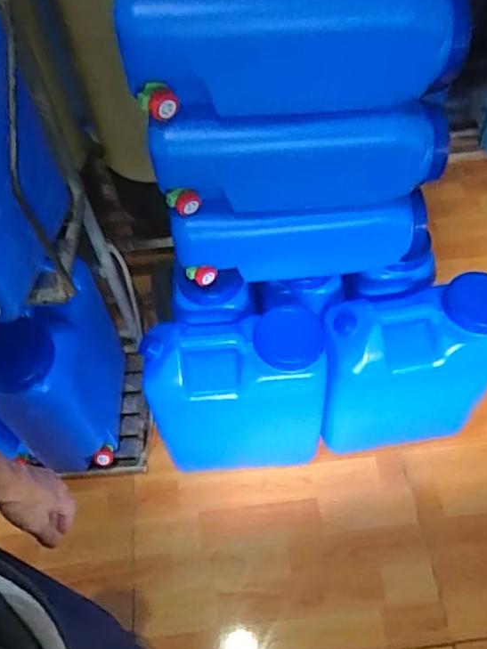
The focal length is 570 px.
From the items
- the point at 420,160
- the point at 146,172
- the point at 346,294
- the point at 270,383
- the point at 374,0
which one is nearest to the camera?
the point at 374,0

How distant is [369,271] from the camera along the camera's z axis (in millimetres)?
1114

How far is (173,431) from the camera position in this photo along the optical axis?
115.6 cm

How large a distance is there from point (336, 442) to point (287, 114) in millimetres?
763

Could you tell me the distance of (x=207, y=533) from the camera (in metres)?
1.297

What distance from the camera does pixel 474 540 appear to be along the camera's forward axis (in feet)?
4.171

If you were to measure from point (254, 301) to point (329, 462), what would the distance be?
1.521 ft

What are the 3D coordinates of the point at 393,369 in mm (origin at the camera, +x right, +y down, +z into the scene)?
(282, 85, 1083)

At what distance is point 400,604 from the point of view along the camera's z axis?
1174mm

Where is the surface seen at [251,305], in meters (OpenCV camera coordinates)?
(0.016, -0.038, 1.172)

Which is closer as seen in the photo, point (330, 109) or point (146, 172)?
point (330, 109)

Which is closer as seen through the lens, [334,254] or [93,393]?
[334,254]

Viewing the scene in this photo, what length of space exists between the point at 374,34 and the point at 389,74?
2.57 inches

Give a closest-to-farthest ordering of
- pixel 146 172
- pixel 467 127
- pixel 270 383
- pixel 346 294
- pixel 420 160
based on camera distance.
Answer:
1. pixel 420 160
2. pixel 270 383
3. pixel 346 294
4. pixel 146 172
5. pixel 467 127

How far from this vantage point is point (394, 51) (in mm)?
749

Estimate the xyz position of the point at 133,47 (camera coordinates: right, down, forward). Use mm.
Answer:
(-140, -354, 732)

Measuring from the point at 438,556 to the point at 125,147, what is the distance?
3.865ft

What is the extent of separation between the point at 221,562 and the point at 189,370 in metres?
0.482

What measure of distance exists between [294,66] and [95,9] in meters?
0.554

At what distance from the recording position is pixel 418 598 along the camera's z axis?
1.185 metres

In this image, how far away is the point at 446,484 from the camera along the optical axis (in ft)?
4.377

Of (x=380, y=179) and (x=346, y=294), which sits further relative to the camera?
(x=346, y=294)

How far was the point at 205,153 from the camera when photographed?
2.787ft
